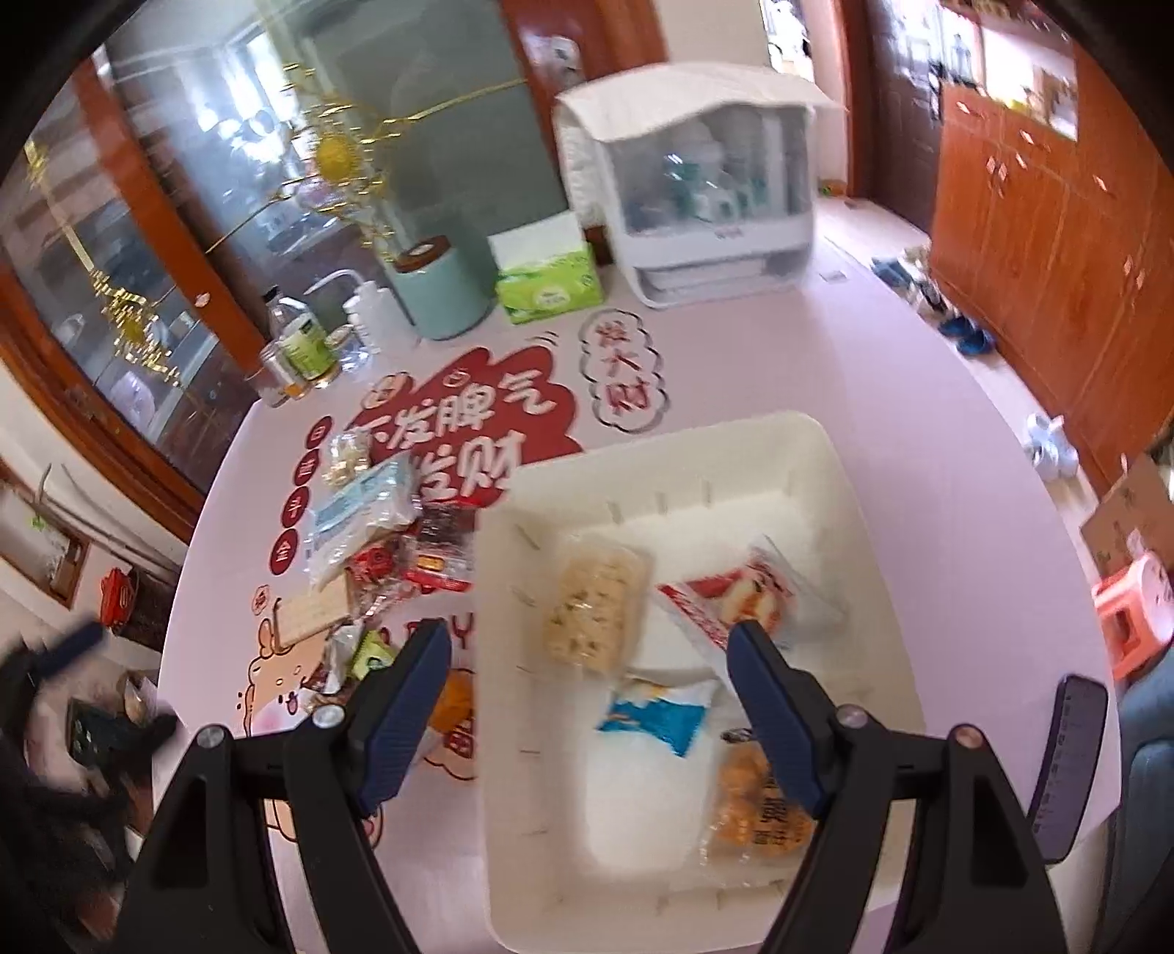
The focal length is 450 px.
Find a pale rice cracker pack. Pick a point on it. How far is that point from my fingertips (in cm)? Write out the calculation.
Where the fingertips would meet: pixel (592, 628), depth ~ 12.9 cm
Pale rice cracker pack: pixel (598, 610), depth ~ 30.2 cm
Ahead = object depth - fingertip depth = 30.2 - 12.9 = 17.3 cm
Right of the fingertips ~ 0.6 cm
Down from the fingertips ~ 3.6 cm
Straight-line distance = sqrt(ahead**2 + right**2 + down**2) = sqrt(17.3**2 + 0.6**2 + 3.6**2) = 17.7 cm
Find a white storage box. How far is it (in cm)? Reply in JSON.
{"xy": [697, 191], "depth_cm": 39.9}
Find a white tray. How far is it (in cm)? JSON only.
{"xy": [822, 502], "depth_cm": 28.9}
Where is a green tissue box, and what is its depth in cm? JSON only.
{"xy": [547, 276], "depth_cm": 52.6}
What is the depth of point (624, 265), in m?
0.48
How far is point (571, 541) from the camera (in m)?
0.37
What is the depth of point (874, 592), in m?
0.22
